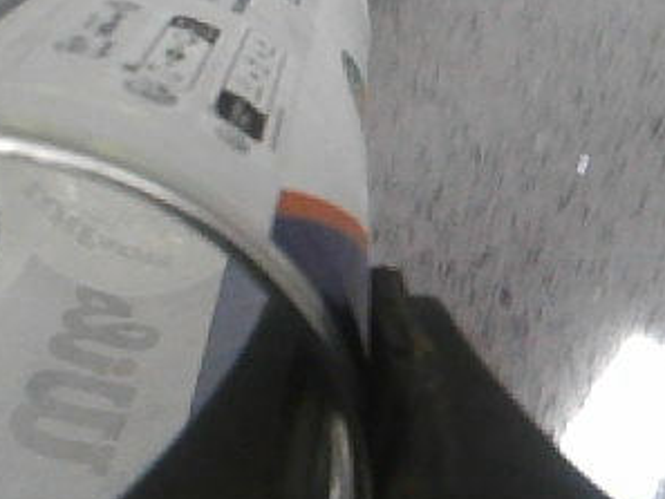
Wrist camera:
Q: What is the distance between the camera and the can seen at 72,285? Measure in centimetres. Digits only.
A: 18.1
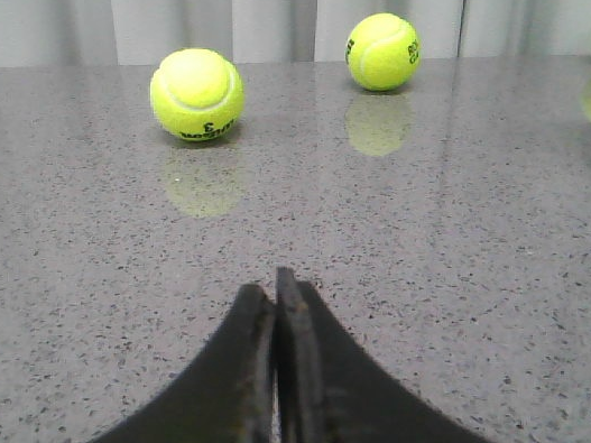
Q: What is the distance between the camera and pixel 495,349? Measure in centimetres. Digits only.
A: 21.5
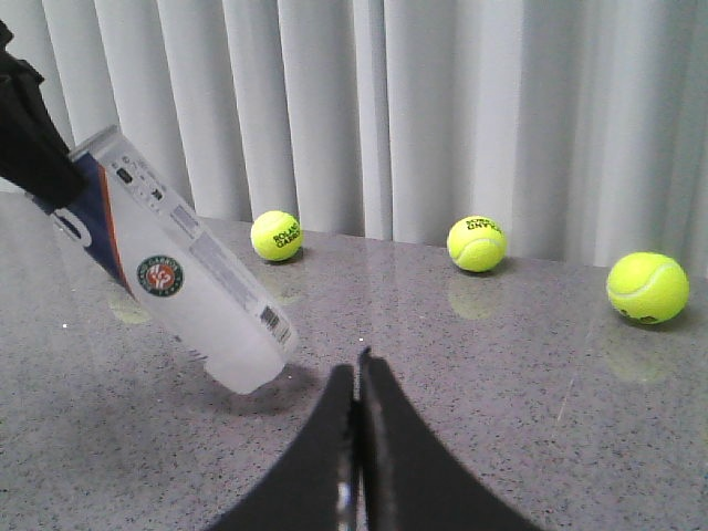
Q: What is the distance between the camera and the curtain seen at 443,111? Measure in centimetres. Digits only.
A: 70.1
